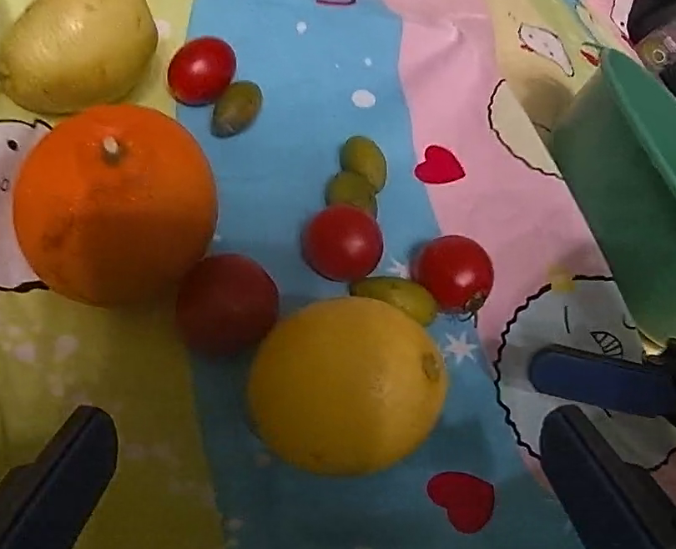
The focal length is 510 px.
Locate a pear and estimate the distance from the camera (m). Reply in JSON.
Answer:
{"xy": [81, 54], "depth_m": 0.155}

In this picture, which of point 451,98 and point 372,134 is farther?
point 451,98

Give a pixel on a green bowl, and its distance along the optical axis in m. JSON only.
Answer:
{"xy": [653, 221], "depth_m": 0.209}

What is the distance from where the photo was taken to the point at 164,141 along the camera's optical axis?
5.52 inches

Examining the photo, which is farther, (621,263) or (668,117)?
(668,117)

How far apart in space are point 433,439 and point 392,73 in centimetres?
19.6

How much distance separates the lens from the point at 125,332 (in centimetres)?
15.5

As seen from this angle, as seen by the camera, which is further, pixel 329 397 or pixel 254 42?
pixel 254 42

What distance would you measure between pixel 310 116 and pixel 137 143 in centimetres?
12.2

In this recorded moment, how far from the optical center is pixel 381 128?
253 millimetres

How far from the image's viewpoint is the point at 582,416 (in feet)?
0.327

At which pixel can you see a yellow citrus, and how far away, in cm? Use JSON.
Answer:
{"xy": [348, 384], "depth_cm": 12.4}

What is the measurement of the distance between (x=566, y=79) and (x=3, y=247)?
43.0 centimetres

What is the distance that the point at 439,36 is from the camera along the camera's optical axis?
11.20 inches

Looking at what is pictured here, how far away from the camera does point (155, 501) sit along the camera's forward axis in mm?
129

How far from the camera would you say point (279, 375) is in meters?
0.130

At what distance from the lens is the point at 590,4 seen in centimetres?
66.6

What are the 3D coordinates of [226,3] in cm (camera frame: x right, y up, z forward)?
(-5.5, 13.3, 22.3)

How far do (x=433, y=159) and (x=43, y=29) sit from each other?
188mm

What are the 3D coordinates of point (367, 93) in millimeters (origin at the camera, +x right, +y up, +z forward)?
(16, 97, 262)
